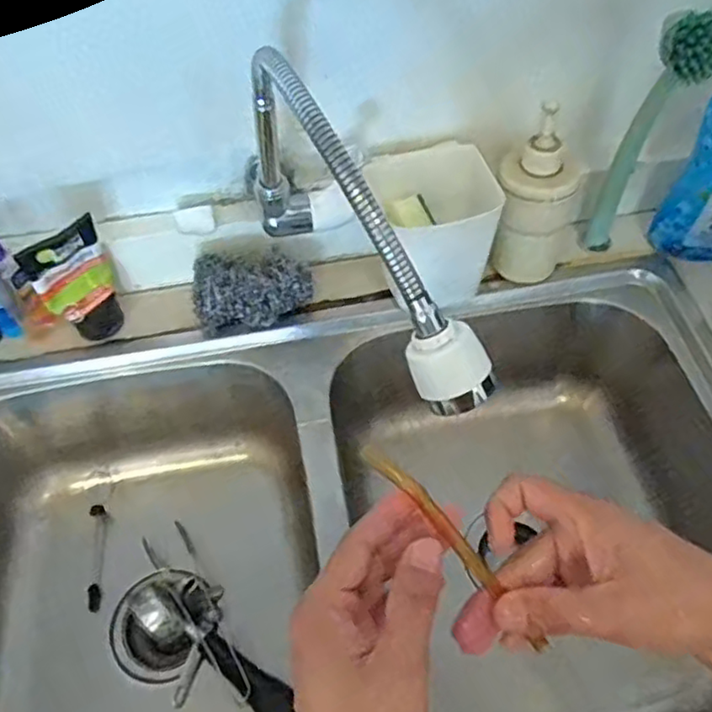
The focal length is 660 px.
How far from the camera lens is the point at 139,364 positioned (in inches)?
26.95

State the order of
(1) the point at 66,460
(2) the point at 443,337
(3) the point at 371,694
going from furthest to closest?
(1) the point at 66,460
(2) the point at 443,337
(3) the point at 371,694

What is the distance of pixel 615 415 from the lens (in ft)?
2.393

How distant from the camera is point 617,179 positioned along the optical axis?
0.663 meters

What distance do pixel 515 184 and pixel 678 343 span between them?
0.761 ft

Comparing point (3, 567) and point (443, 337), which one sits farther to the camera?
point (3, 567)

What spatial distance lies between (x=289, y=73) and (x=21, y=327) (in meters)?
0.428

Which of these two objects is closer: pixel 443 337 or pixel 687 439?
pixel 443 337

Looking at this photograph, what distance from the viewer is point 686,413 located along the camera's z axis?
661 millimetres

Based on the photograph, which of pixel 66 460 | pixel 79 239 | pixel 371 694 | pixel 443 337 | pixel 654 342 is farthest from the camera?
pixel 66 460

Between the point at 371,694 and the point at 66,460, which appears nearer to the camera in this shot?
the point at 371,694

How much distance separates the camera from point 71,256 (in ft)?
1.965

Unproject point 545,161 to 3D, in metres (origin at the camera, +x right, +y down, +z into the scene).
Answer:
(0.172, -0.177, 0.595)

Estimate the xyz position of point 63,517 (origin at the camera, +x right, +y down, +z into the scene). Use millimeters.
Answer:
(-324, 179, 728)

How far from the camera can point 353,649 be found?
0.293 meters

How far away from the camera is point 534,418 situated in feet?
2.610

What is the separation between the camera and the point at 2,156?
0.601m

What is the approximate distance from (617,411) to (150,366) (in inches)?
19.92

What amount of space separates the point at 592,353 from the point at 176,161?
1.583 ft

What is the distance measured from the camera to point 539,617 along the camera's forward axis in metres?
0.321

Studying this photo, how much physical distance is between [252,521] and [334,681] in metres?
0.514

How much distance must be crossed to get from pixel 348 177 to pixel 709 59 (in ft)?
1.051

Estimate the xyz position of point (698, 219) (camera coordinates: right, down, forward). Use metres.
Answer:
(0.341, -0.136, 0.656)
